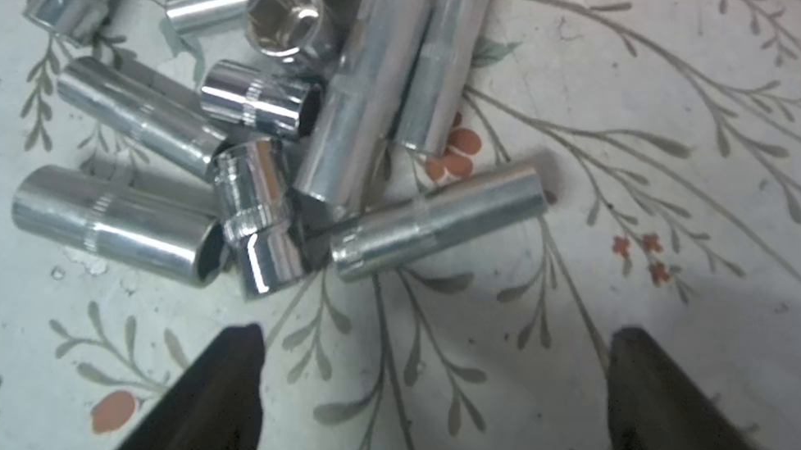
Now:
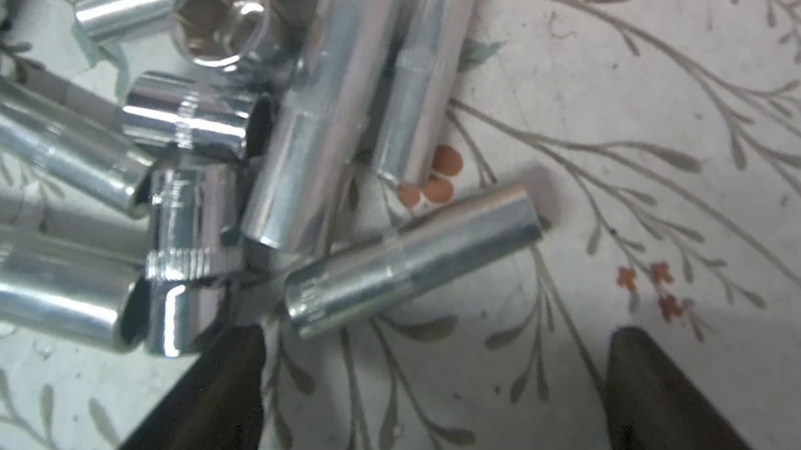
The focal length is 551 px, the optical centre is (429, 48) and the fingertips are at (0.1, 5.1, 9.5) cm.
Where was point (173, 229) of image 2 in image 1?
[232, 195]
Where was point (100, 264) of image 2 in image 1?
[181, 213]
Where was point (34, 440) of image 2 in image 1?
[119, 361]
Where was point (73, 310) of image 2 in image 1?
[160, 249]
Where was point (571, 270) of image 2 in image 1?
[573, 237]
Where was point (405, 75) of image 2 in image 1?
[426, 62]
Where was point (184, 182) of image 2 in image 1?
[240, 159]
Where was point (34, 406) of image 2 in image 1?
[119, 333]
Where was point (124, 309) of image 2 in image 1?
[199, 251]
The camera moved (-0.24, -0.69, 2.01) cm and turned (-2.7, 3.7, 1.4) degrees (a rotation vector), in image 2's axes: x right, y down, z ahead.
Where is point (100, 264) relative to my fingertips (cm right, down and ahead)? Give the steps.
Match in image 1: (181, 213)
Lens distortion: small
Corrected for the turn = (181, 213) rotated by (2.7, -3.7, -1.4) degrees = (144, 196)
Disparity in y = 196 - 264 = -68 px
Pixels from centre = 196 - 48 = 148 px
Depth = (focal length * move down - pixels from centre * move ahead) / disparity = (551 * (-0.69) - 148 * 2.01) / (-68) = (-380.19 - 297.48) / (-68) = -677.67 / (-68) = 10.0 cm
Right of the camera ~ -6.0 cm
Down from the camera ~ 3.7 cm
From the fingertips = (right, down, depth) - fingertips = (-6.0, 3.7, 10.0) - (0.1, 5.1, 9.5) = (-6.1, -1.4, 0.5) cm
Between the fingers? no
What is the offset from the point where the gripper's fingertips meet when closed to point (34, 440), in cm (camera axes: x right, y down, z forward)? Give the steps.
Match in image 1: (119, 361)
Lens distortion: small
Corrected for the turn = (119, 361) rotated by (2.7, -3.7, -1.4) degrees = (87, 347)
Disparity in y = 347 - 440 = -93 px
Pixels from centre = 347 - 48 = 299 px
Depth = (focal length * move down - pixels from centre * move ahead) / disparity = (551 * (-0.69) - 299 * 2.01) / (-93) = (-380.19 - 600.99) / (-93) = -981.18 / (-93) = 10.6 cm
Right of the camera ~ -7.6 cm
Down from the camera ~ 7.1 cm
From the fingertips = (right, down, depth) - fingertips = (-7.6, 7.1, 10.6) - (0.1, 5.1, 9.5) = (-7.7, 2.0, 1.1) cm
Between the fingers? no
